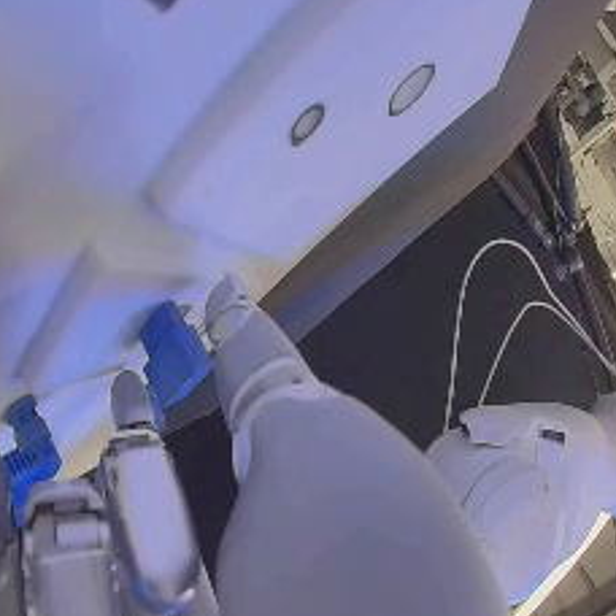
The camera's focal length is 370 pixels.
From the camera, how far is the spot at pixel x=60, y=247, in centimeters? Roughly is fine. Its depth is about 8 centimeters.
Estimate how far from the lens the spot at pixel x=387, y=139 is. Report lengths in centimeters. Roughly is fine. About 16 centimeters from the camera.
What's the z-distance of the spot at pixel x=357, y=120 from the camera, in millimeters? The camera is 127 millimeters from the spot at pixel x=357, y=120.
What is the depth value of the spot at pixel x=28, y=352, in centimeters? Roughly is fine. It's roughly 9 centimeters from the lens.
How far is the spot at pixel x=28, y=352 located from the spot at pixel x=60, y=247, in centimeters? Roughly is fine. Roughly 4 centimeters in a straight line.
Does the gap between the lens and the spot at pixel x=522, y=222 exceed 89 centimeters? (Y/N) N
